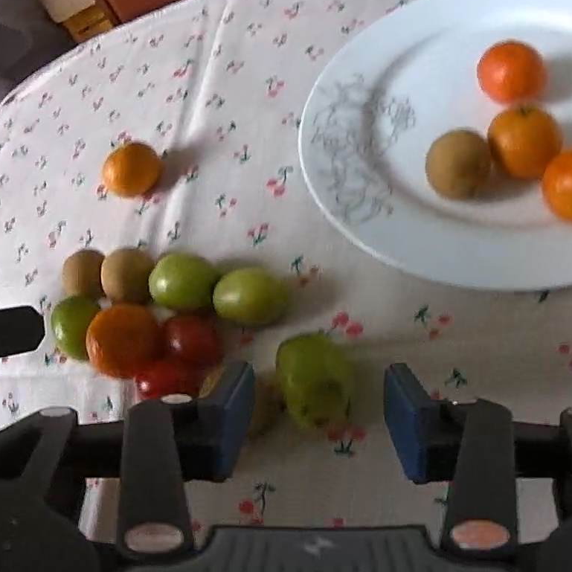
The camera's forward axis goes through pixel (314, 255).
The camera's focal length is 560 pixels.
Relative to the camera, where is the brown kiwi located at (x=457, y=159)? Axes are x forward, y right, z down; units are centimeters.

(20.9, 5.5, -3.3)

